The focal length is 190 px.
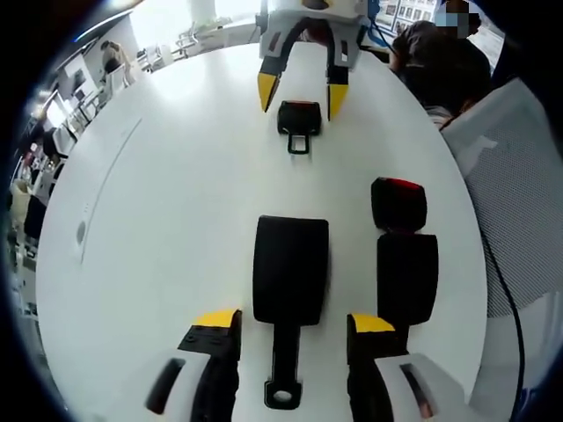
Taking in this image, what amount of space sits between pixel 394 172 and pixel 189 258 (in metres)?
0.218

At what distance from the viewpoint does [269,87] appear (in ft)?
0.524

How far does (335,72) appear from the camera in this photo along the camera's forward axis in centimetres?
14.5

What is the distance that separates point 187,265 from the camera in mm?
133

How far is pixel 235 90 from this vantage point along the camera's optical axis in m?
0.231

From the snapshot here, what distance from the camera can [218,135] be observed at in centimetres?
18.8

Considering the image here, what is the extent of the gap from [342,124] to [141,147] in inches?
11.07

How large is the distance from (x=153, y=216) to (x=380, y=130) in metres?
0.283

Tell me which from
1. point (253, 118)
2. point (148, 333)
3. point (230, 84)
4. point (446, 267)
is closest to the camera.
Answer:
point (148, 333)

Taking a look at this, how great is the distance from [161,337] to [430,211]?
287mm

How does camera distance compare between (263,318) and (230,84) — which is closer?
(263,318)

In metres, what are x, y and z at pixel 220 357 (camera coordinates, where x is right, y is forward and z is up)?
(-0.029, 0.059, -0.055)

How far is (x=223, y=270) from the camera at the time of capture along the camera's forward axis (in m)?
0.135

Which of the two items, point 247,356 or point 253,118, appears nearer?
point 247,356

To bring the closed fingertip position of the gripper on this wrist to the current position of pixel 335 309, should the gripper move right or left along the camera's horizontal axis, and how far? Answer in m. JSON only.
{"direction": "right", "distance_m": 0.030}

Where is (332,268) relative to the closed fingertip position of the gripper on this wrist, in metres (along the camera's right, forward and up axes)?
(0.029, 0.023, 0.024)

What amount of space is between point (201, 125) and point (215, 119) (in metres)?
0.020

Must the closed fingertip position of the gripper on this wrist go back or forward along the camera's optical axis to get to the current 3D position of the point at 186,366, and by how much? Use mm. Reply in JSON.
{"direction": "back", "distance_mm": 69}

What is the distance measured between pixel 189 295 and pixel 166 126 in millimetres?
239

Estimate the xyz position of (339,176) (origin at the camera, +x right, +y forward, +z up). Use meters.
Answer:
(0.047, 0.170, 0.046)

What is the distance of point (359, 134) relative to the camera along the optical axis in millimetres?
195

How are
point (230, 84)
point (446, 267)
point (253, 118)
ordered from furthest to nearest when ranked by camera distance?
point (230, 84) → point (253, 118) → point (446, 267)

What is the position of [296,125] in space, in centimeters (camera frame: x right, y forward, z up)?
(0.6, 17.9, 10.6)

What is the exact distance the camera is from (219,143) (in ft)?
0.600

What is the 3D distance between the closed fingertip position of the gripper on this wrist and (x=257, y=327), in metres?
0.035

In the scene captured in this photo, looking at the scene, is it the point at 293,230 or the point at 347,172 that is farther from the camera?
the point at 347,172

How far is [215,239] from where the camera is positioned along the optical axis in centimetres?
14.3
